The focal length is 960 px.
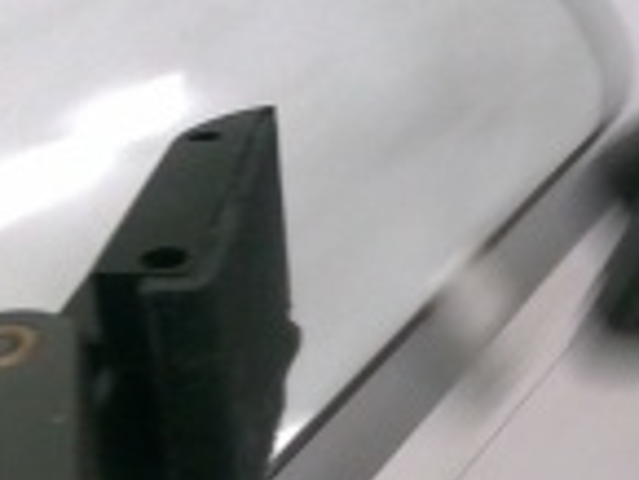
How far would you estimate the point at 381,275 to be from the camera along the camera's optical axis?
244 millimetres

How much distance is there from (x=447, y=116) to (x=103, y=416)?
20.0 cm

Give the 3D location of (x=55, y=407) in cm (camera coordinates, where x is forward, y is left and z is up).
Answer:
(7.3, 1.9, -1.2)

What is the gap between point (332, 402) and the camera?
22.9 centimetres

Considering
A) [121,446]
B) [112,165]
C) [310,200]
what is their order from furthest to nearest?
[310,200] → [112,165] → [121,446]

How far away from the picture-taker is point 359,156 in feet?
0.824

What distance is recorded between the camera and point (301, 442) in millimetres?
224

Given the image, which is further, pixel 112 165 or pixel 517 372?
pixel 517 372

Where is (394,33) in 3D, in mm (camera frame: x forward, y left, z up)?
(267, -21, 57)

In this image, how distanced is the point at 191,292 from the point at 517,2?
0.239m

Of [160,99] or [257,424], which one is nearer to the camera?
[257,424]

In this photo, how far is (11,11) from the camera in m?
0.219

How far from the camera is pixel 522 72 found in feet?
0.942

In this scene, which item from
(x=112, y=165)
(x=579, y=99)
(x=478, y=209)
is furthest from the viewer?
(x=579, y=99)

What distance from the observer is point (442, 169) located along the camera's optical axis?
0.263m

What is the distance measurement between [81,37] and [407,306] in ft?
0.326

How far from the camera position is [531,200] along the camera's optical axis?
0.275 m

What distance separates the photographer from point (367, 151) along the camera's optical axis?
0.252m

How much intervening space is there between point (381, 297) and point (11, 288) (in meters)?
0.087

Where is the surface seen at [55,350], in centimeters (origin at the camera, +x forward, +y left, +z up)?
(7.9, 2.1, -0.9)

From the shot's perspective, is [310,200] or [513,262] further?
[513,262]

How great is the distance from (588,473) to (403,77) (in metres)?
0.119
